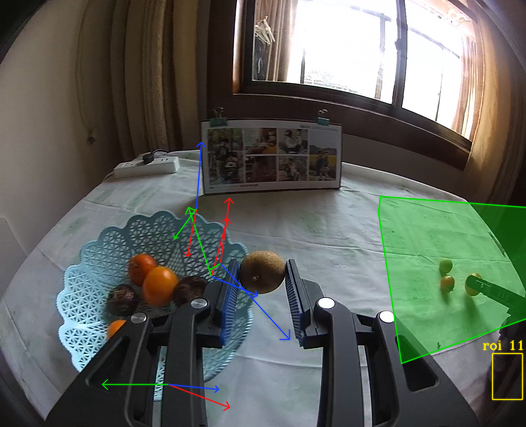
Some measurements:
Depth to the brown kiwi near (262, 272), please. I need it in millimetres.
110
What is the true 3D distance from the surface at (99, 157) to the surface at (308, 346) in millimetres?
929
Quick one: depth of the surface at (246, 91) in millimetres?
774
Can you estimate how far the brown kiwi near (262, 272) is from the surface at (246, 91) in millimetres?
883
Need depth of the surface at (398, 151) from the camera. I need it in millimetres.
681
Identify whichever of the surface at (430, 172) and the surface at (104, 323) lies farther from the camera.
surface at (430, 172)
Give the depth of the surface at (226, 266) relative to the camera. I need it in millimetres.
209
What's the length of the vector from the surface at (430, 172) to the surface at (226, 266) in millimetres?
980
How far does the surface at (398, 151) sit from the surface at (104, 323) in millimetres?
1003
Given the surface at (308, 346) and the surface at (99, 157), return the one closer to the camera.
surface at (308, 346)
